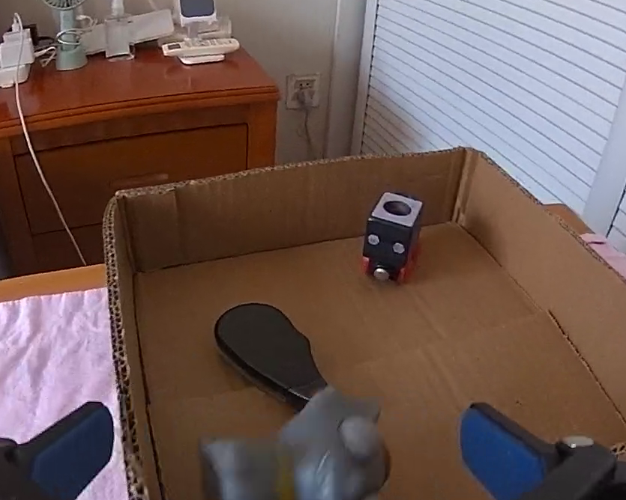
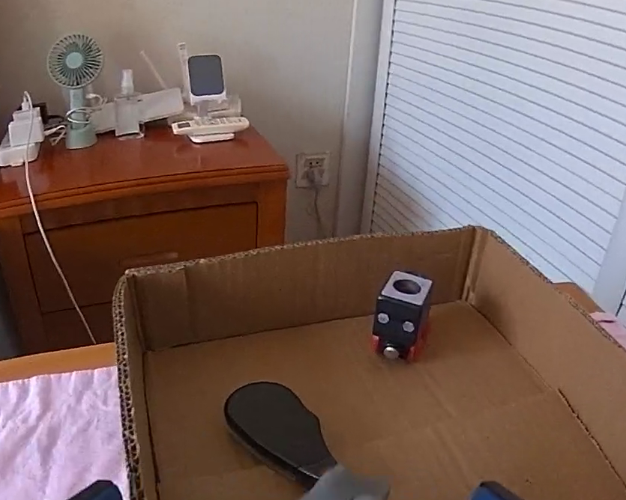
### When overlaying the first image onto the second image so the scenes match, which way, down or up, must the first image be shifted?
down

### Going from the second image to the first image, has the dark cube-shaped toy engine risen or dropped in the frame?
risen

